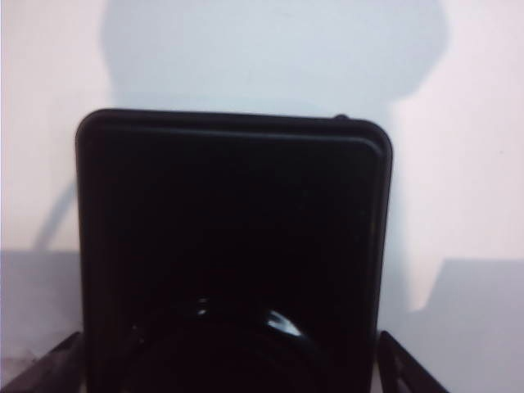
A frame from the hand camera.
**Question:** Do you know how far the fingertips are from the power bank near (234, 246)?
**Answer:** 3.0 centimetres away.

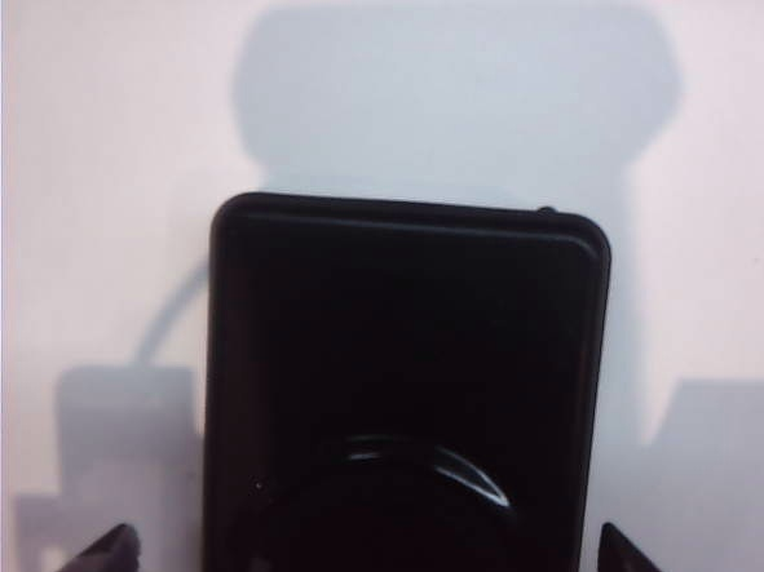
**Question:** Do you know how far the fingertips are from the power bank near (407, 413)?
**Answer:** 2.1 centimetres away.

